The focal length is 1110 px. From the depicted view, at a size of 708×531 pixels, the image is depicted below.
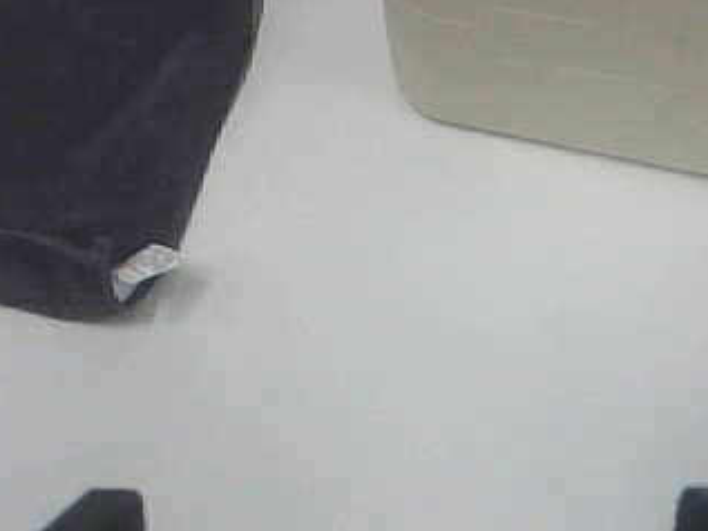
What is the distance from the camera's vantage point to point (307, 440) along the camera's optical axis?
0.400m

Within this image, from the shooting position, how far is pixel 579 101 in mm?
439

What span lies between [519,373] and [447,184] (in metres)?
0.095

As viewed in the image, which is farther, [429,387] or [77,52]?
[77,52]

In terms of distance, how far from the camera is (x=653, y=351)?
0.411 meters

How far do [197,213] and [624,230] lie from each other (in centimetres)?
17.5

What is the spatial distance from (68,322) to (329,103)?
0.148m

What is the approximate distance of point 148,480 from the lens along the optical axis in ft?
1.301

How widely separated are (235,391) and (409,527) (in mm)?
84

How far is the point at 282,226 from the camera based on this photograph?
45.8 cm

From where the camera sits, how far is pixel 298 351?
422 mm

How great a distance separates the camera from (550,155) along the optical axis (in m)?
0.471

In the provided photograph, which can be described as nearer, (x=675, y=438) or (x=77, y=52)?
(x=675, y=438)

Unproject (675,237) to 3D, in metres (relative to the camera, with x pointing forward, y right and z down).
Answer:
(0.442, 0.129, -0.011)

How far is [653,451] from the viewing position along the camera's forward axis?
388 mm

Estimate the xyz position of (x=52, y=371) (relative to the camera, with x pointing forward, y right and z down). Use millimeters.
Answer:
(426, -113, 40)

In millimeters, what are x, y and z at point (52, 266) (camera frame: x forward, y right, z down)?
(446, -118, 1)

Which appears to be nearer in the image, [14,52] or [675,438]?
[675,438]

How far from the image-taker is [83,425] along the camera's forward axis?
16.21 inches

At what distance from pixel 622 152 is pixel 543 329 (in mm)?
91

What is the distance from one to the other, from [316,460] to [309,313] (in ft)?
0.206
